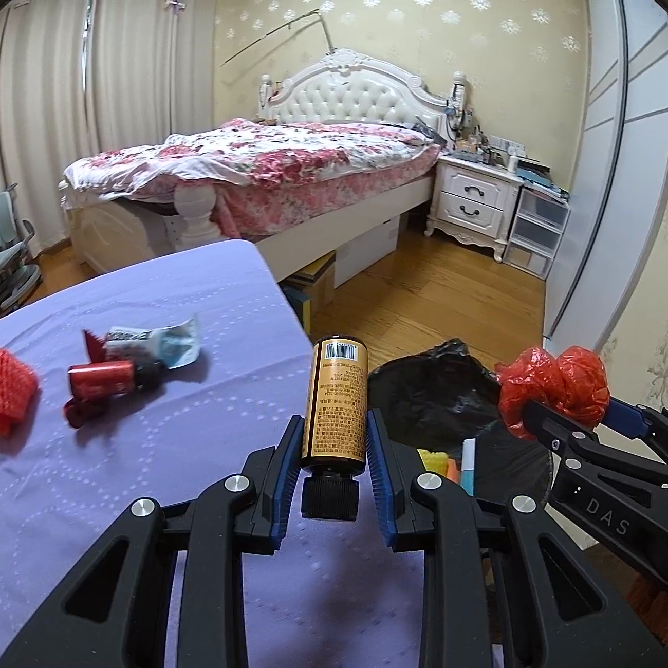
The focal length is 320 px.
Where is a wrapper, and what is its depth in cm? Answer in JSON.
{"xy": [166, 344], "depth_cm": 20.8}
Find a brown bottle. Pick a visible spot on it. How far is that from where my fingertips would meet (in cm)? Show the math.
Where the fingertips would meet: pixel (331, 427), depth ≈ 13.1 cm
Brown bottle: pixel (335, 406), depth ≈ 10.9 cm
Ahead = object depth - fingertip depth = 10.9 - 13.1 = -2.2 cm
Right of the fingertips ≈ 0.1 cm
Down from the fingertips ≈ -1.4 cm
Straight-line distance = √(ahead² + right² + down²) = √((-2.2)² + 0.1² + (-1.4)²) = 2.6 cm
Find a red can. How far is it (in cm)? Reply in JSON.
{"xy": [104, 377], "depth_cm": 17.1}
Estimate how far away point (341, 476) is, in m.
0.10
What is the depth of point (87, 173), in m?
0.98
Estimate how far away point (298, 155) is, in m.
0.78
